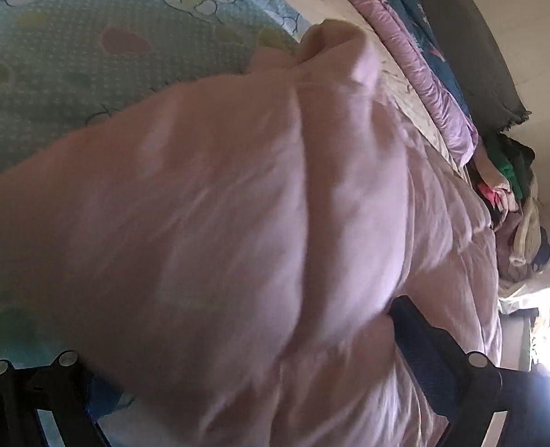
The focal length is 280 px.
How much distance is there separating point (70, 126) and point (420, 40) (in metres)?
1.140

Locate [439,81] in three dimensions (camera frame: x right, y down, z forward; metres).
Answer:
(0.630, -0.538, 0.838)

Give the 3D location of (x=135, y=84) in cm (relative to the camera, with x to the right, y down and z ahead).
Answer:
(-7.5, -7.5, 12.5)

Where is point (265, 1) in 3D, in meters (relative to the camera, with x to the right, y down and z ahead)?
(-0.010, -0.264, 0.257)

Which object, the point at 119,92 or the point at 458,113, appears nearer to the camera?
the point at 119,92

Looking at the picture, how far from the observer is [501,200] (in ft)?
3.957

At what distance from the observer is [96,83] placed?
0.354ft

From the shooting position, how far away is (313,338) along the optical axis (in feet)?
0.284

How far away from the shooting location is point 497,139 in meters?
1.344

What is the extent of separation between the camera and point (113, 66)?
117 millimetres

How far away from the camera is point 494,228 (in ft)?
4.298

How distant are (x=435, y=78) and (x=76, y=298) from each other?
3.792 ft

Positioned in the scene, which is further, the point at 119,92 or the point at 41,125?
the point at 119,92

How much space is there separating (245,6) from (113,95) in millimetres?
182

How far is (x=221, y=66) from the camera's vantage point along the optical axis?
17.5 cm

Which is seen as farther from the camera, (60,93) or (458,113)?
(458,113)

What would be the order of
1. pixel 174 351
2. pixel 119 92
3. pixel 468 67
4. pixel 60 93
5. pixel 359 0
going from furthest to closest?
1. pixel 468 67
2. pixel 359 0
3. pixel 119 92
4. pixel 60 93
5. pixel 174 351

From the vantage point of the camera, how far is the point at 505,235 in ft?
4.186

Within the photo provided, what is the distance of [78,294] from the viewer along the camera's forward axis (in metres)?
0.066

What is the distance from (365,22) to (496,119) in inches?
52.54

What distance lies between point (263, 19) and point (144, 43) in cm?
14.9

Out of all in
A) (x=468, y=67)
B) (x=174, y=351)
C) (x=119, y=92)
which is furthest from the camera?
(x=468, y=67)

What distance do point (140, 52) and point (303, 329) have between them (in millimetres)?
168
